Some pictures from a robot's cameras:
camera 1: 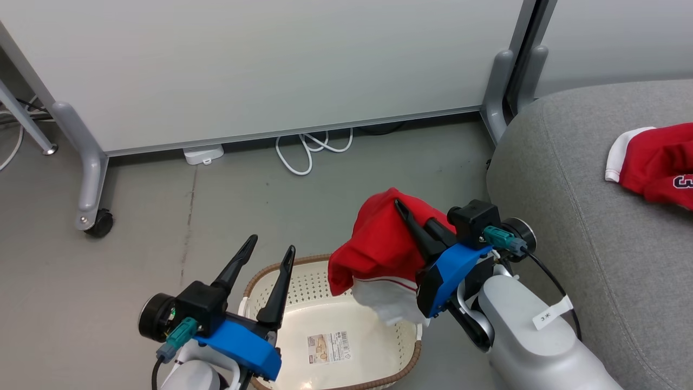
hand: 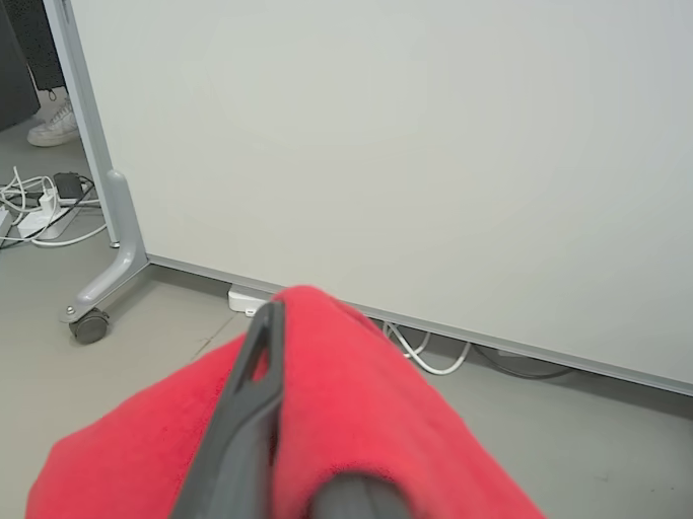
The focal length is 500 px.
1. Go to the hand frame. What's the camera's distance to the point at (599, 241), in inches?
24.3 in
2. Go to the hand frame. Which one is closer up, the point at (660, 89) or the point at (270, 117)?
the point at (660, 89)
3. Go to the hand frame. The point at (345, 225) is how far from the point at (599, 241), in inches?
12.7 in
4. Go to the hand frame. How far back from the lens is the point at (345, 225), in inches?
28.7 in
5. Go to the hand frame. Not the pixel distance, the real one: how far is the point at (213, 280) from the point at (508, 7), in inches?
27.1 in
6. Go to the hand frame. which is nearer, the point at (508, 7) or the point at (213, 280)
the point at (508, 7)
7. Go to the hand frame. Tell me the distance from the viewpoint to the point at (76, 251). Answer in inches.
41.9 in
